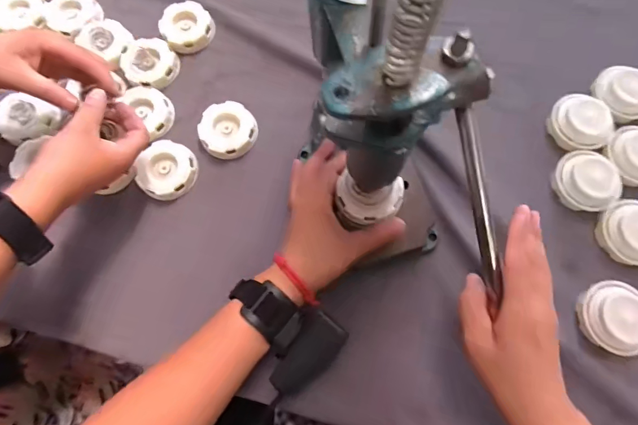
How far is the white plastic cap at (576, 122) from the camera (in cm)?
45.6
